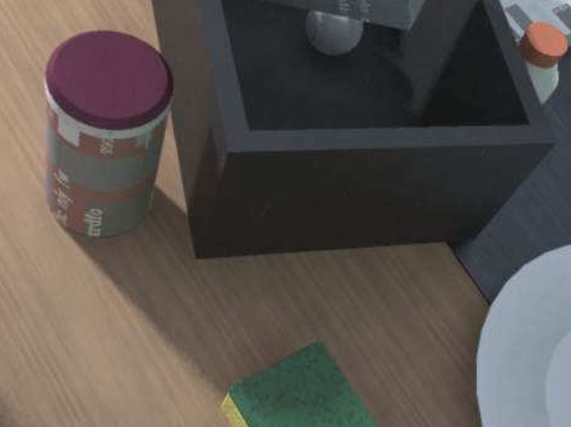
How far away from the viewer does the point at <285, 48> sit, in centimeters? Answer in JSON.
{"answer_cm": 66.2}
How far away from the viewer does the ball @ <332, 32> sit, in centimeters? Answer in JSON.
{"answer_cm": 63.7}
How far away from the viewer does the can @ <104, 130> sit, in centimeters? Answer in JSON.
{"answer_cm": 45.3}
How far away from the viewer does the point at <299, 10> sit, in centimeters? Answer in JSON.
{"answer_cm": 68.5}
